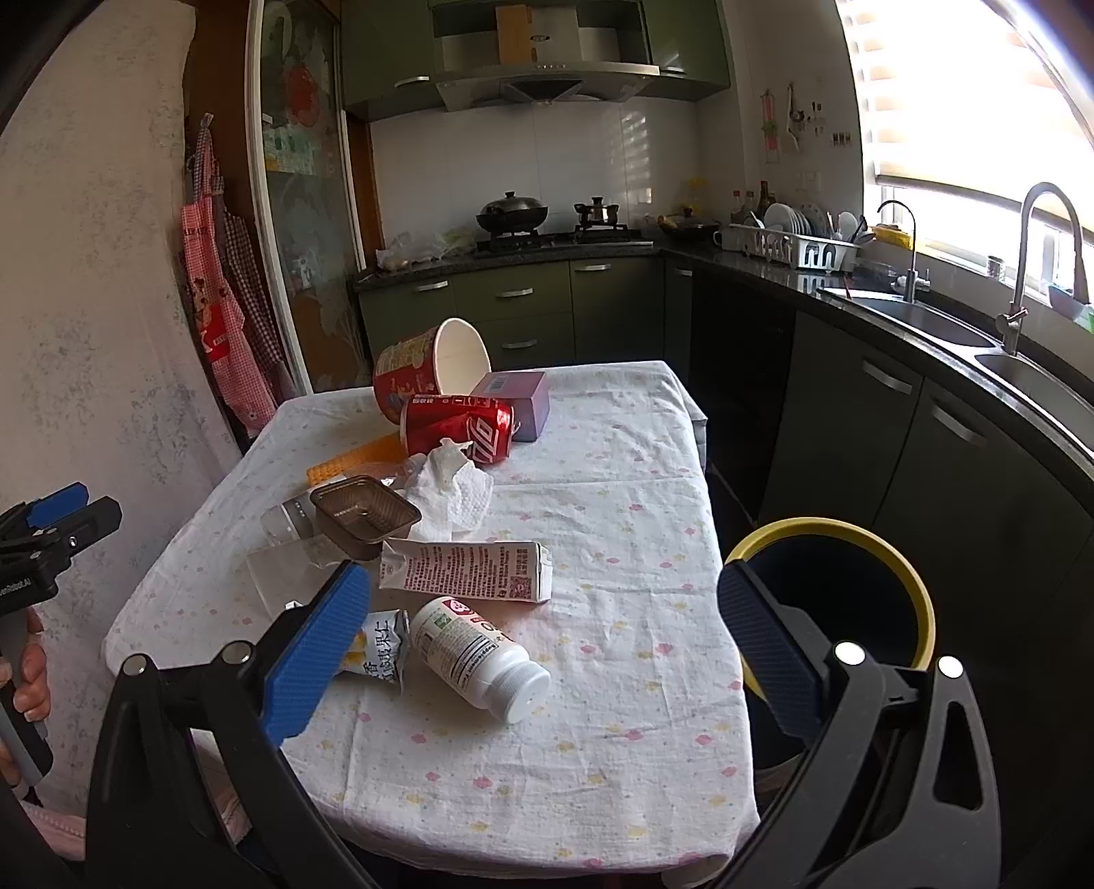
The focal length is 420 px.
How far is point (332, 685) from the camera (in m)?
0.23
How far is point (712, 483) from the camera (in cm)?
141.3
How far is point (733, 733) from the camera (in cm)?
18.7
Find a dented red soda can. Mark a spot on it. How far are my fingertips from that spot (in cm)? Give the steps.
Where the fingertips would meet: pixel (545, 564), depth ~ 12.9 cm
Dented red soda can: pixel (431, 418), depth ~ 40.4 cm
Forward = object depth - fingertip depth = 40.4 - 12.9 = 27.5 cm
Right of the fingertips ~ -11.0 cm
Down from the fingertips ~ -6.6 cm
Straight-line distance = sqrt(forward**2 + right**2 + down**2) = sqrt(27.5**2 + (-11.0)**2 + (-6.6)**2) = 30.3 cm
